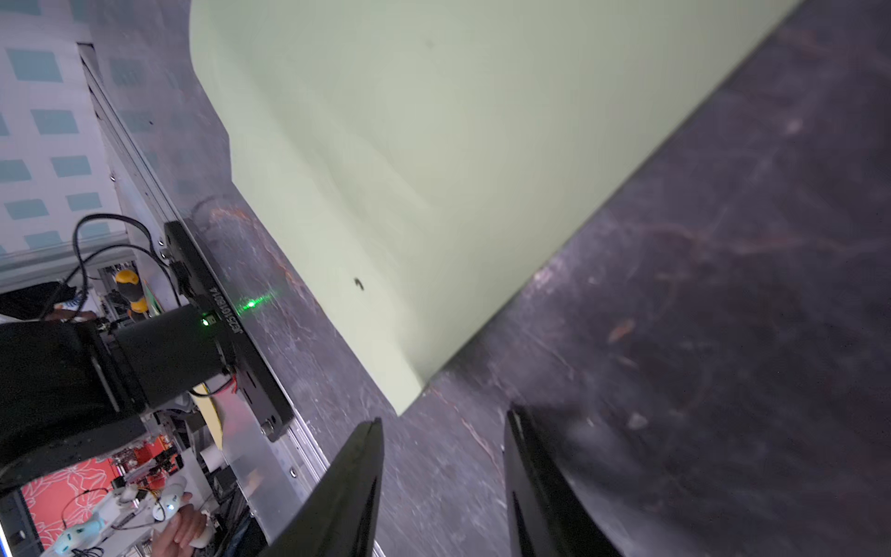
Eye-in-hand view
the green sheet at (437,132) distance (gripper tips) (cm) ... 8.4
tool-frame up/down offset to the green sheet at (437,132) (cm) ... up by 8.2
